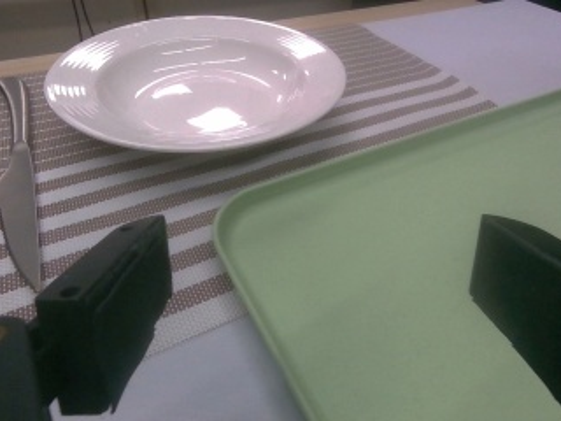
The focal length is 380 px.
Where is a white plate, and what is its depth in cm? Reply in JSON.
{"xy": [200, 83], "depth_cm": 31.6}
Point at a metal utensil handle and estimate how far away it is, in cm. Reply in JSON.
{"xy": [11, 85], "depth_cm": 30.4}
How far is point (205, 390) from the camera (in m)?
0.151
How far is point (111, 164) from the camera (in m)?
0.245
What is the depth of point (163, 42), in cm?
32.5
